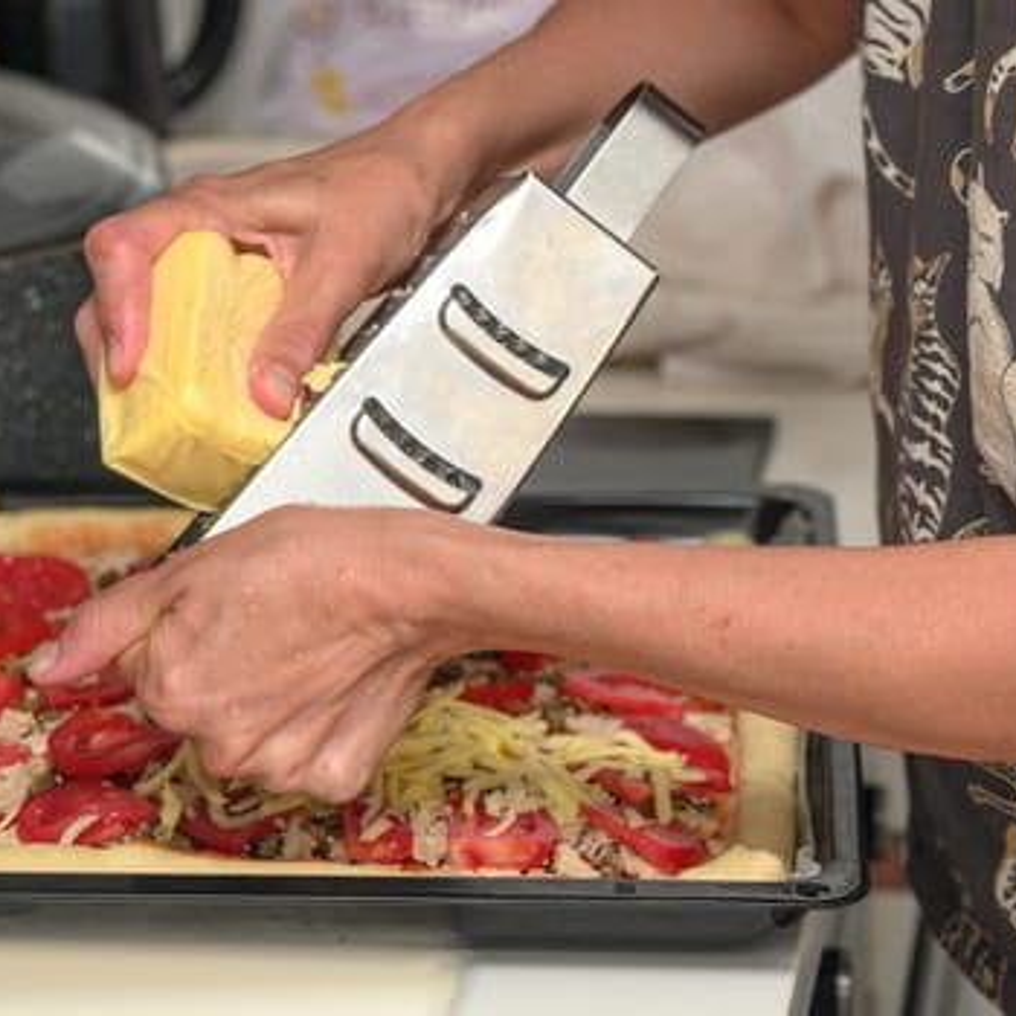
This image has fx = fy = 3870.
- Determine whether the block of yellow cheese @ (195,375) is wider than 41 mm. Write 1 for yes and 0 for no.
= 1
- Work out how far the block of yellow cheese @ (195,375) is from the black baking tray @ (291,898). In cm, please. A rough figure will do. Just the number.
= 20
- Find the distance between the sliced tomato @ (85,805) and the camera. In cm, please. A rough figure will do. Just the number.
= 149
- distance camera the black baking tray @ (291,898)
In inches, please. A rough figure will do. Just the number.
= 55
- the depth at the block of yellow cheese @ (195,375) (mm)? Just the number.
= 1445
